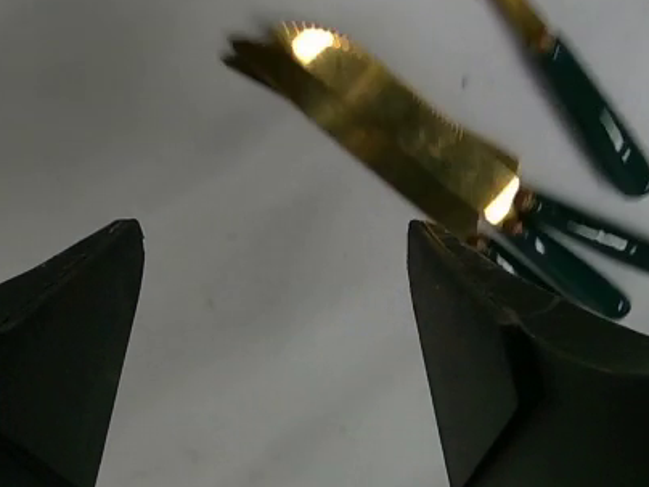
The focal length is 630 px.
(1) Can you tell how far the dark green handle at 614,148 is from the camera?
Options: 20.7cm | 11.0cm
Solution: 20.7cm
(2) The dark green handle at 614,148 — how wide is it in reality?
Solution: 1.2cm
